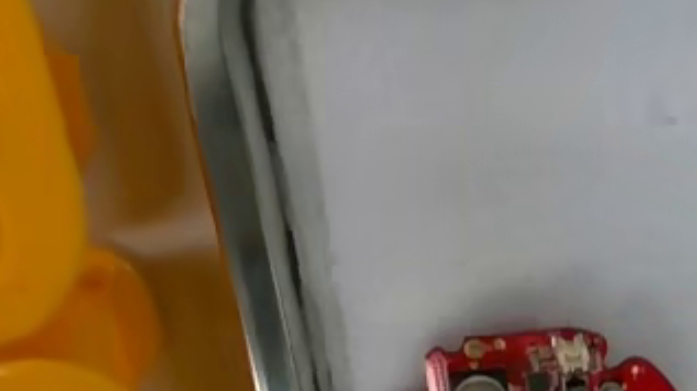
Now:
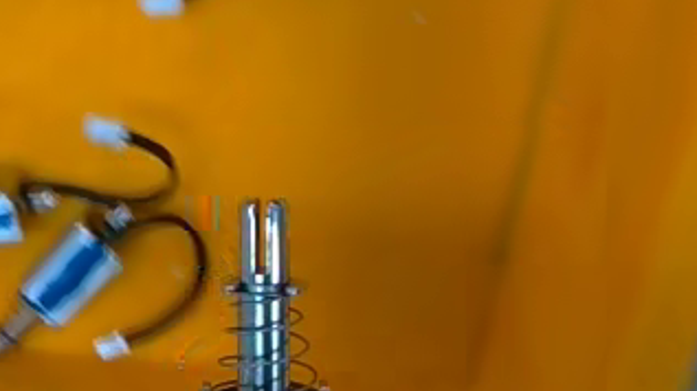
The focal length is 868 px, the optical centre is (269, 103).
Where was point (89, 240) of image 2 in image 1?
out of view
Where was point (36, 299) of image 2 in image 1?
out of view
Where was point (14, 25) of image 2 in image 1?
out of view
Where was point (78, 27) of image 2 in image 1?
out of view
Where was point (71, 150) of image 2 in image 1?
out of view
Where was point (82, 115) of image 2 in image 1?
out of view
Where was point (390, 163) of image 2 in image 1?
out of view
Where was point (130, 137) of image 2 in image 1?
out of view
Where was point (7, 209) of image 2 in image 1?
out of view
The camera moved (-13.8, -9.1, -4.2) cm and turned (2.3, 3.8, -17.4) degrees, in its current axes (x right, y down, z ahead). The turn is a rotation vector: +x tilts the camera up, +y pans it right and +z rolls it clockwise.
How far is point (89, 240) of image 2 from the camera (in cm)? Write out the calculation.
Match in image 1: out of view, so can't triangulate
Depth ≈ 22.9 cm
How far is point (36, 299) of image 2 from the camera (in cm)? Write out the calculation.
Match in image 1: out of view, so can't triangulate
Depth ≈ 23.3 cm
